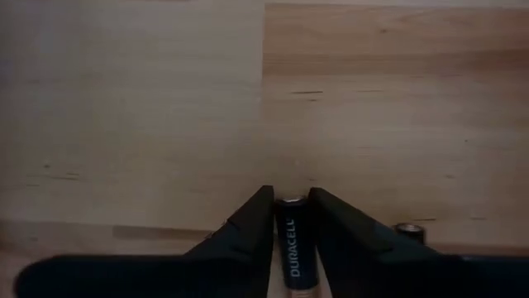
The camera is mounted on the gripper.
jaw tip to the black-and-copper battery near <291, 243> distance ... 2.1 centimetres
